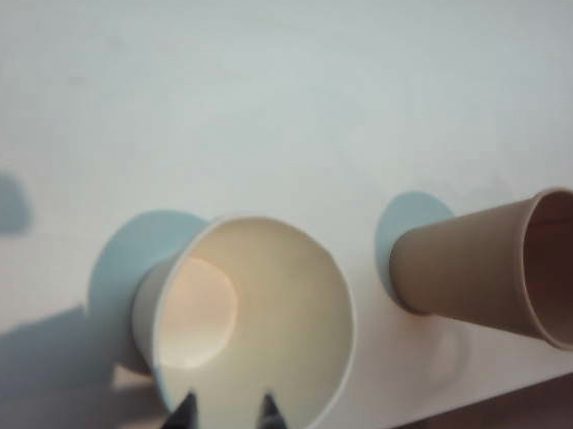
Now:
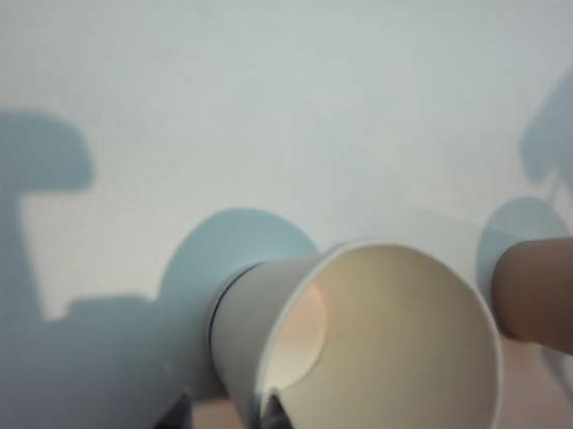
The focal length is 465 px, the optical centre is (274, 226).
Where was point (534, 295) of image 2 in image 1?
[419, 271]
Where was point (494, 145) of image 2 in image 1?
[381, 148]
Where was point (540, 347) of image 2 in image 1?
[440, 320]
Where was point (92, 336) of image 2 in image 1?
[22, 337]
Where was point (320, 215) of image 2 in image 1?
[229, 217]
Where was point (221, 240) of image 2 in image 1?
[138, 244]
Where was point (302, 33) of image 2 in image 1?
[199, 62]
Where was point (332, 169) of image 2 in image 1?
[236, 177]
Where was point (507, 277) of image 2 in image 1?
[400, 259]
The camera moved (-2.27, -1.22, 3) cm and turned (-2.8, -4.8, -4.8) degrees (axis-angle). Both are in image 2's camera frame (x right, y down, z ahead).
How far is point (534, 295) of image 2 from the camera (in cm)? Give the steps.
Match in image 1: (419, 271)
Lens distortion: small
Corrected for the turn = (419, 271) rotated by (2.8, 4.8, 4.8) degrees = (459, 263)
Shift in x = 459 − 534 = -75 px
Pixels from centre = 459 − 274 = 185 px
Depth = (focal length × move right − pixels from centre × move ahead) ÷ shift = (465 × (-2.27) − 185 × 3) ÷ (-75) = (-1055.55 − 555) ÷ (-75) = -1610.55 ÷ (-75) = 21.5 cm
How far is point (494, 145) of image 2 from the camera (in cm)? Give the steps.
Match in image 1: (381, 148)
Lens distortion: small
Corrected for the turn = (381, 148) rotated by (2.8, 4.8, 4.8) degrees = (431, 134)
Shift in x = 431 − 494 = -63 px
Pixels from centre = 431 − 274 = 157 px
Depth = (focal length × move right − pixels from centre × move ahead) ÷ shift = (465 × (-2.27) − 157 × 3) ÷ (-63) = (-1055.55 − 471) ÷ (-63) = -1526.55 ÷ (-63) = 24.2 cm
